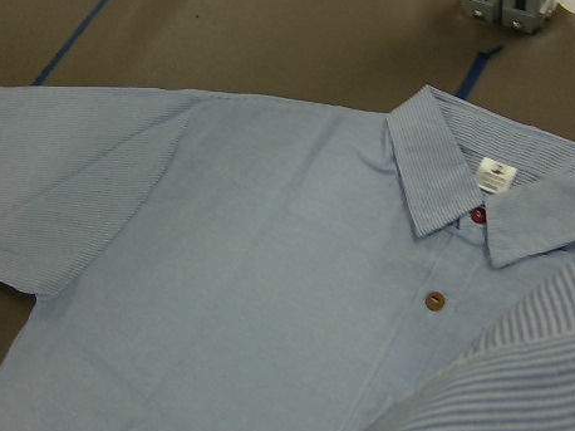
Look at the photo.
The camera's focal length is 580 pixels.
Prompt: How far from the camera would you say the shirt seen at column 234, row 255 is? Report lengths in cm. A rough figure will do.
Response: That's 46 cm.

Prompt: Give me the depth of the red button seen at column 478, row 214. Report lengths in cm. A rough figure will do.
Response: Around 42 cm.

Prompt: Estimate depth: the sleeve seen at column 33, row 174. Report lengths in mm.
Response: It's about 544 mm away.

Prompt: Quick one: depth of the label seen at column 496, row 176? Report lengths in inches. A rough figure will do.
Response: It's about 17 in away.

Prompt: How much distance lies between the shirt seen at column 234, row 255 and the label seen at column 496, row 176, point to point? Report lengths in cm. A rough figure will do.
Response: It comes to 21 cm.

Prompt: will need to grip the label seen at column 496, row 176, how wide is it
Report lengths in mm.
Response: Just about 26 mm.

